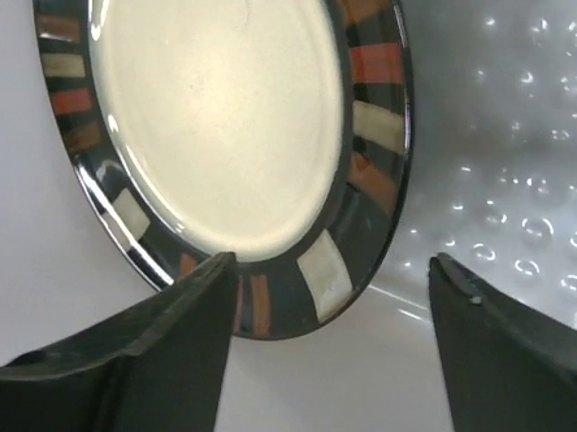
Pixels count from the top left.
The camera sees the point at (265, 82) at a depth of eight inches.
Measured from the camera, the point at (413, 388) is eight inches away.
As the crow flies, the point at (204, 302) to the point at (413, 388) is five inches.
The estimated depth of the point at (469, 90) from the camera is seven inches.
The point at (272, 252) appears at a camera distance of nine inches.
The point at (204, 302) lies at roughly four inches from the camera.
